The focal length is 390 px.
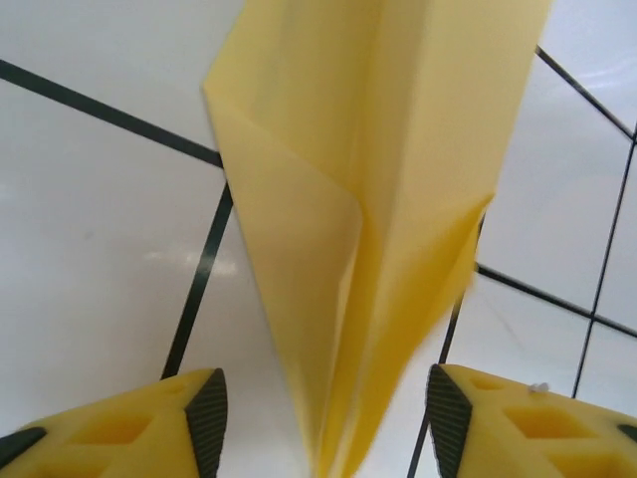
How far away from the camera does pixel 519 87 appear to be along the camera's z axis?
0.546ft

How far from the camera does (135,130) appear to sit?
100mm

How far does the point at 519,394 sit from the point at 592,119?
0.593ft

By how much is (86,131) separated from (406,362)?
12.6 cm

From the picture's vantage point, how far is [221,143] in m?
0.110

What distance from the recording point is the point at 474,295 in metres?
0.162

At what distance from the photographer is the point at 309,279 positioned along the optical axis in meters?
0.126

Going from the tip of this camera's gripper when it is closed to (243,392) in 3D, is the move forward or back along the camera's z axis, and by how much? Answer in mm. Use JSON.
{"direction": "forward", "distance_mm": 25}

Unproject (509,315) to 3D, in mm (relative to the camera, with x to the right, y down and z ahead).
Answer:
(85, 32, 173)

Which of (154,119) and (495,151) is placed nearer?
(154,119)

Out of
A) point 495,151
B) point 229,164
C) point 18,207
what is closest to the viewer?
point 18,207

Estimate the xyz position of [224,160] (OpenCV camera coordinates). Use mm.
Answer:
(-27, -23, 111)

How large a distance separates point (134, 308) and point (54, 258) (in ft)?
0.073

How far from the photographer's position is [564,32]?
179mm

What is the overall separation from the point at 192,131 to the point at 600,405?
0.248 meters

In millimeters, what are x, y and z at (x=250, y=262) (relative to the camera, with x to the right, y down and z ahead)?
(-20, 6, 117)

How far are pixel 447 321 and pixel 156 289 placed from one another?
109mm

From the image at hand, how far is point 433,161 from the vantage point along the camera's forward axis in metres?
0.145

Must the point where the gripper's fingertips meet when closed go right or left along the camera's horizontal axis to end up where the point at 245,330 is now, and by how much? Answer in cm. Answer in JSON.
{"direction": "left", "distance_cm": 2.4}

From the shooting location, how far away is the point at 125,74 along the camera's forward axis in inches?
3.87

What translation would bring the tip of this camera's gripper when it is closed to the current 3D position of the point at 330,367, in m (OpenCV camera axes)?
(0.002, 0.007, 0.038)

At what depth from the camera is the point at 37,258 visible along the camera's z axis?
0.303ft

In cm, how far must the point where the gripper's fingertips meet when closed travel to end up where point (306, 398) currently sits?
3.9

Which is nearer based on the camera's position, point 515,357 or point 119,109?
point 119,109

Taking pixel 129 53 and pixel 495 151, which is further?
pixel 495 151

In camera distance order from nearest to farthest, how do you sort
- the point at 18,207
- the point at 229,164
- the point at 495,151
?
the point at 18,207 < the point at 229,164 < the point at 495,151

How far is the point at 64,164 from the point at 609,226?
24.4 cm
